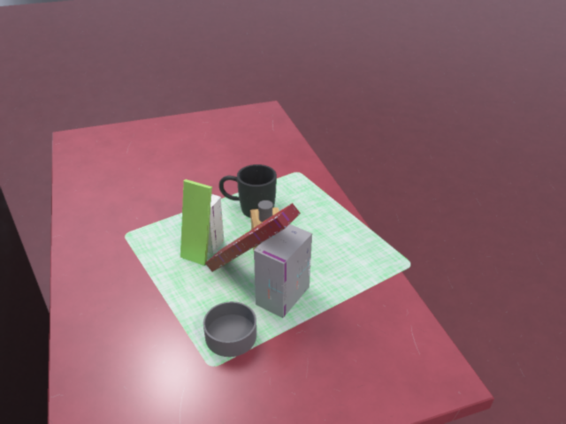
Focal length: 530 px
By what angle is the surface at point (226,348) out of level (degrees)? approx. 89 degrees
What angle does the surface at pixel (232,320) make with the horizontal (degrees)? approx. 0 degrees
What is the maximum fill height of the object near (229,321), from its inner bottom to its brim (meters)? approx. 0.029m
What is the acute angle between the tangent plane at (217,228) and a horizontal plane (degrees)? approx. 90 degrees
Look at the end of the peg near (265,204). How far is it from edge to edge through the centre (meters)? approx. 0.026m
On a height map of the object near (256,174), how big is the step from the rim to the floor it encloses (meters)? approx. 0.083m
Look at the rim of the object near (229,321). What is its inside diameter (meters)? approx. 0.078m
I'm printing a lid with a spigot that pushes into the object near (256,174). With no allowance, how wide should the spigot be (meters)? approx. 0.071m
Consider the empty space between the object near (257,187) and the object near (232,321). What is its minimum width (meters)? approx. 0.257m
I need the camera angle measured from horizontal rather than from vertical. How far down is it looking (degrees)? approx. 38 degrees
